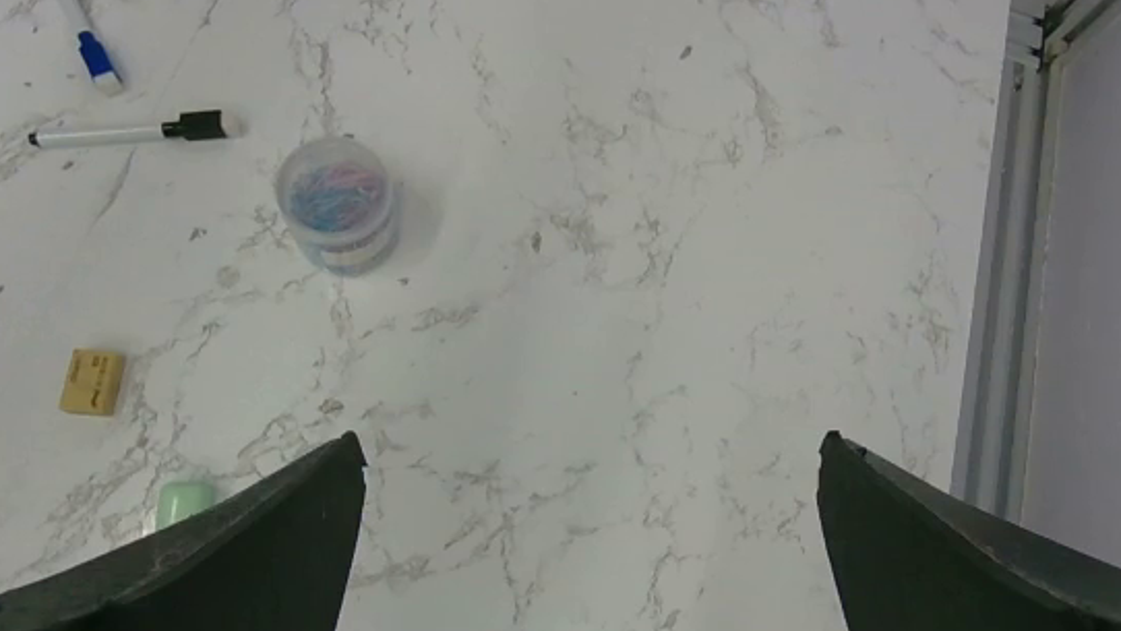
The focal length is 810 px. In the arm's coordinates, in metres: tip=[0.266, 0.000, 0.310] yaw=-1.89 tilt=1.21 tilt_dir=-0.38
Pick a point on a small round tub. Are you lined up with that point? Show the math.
Small round tub: pixel (338, 201)
Going straight down, the gripper lands at: (509, 576)
Gap right in the image ≈ -0.098 m
Gap up in the image ≈ 0.184 m
Image right, in the arm's axes = (cos(yaw), sin(yaw)) = (cos(-1.89), sin(-1.89)) = (-0.314, -0.949)
Image up, in the arm's axes = (-sin(yaw), cos(yaw)) = (0.949, -0.314)
Move = gap right · image right + gap up · image up = -0.098 · (-0.314, -0.949) + 0.184 · (0.949, -0.314) = (0.205, 0.035) m
New position = tip + move = (0.266, 0.000) + (0.205, 0.035) = (0.471, 0.035) m
Distance to move = √(0.205² + 0.035²) = 0.208 m
Lined up (within 0.02 m)? 0.208 ≥ 0.02, so no
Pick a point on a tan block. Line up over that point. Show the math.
Tan block: pixel (92, 379)
Going straight down, the gripper lands at: (509, 576)
Gap right in the image ≈ -0.218 m
Gap up in the image ≈ 0.094 m
Image right, in the arm's axes = (cos(yaw), sin(yaw)) = (cos(-1.89), sin(-1.89)) = (-0.314, -0.949)
Image up, in the arm's axes = (-sin(yaw), cos(yaw)) = (0.949, -0.314)
Move = gap right · image right + gap up · image up = -0.218 · (-0.314, -0.949) + 0.094 · (0.949, -0.314) = (0.158, 0.177) m
New position = tip + move = (0.266, 0.000) + (0.158, 0.177) = (0.424, 0.177) m
Distance to move = √(0.158² + 0.177²) = 0.237 m
Lined up before the move (within 0.02 m)? 0.237 ≥ 0.02, so no
